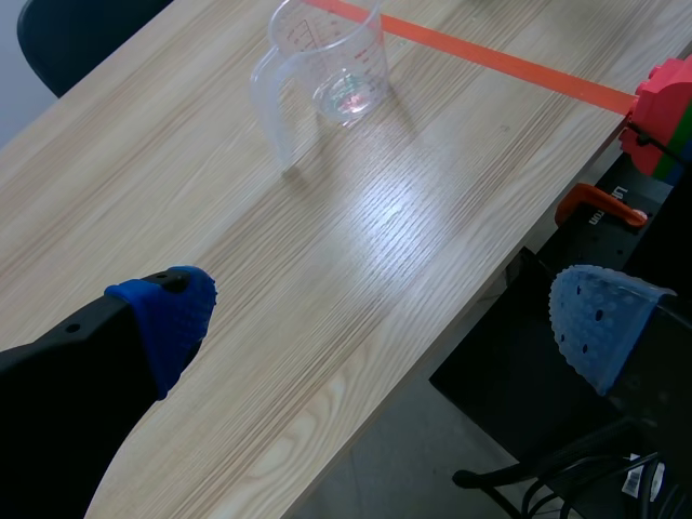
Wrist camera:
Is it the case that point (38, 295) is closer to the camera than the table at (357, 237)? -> no
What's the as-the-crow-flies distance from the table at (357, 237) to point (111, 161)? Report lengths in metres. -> 0.315 metres
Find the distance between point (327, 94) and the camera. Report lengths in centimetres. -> 35.5 centimetres
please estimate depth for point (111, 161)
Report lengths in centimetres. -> 46.4 centimetres
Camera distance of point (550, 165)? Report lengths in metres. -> 0.308 metres
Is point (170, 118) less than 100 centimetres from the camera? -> yes
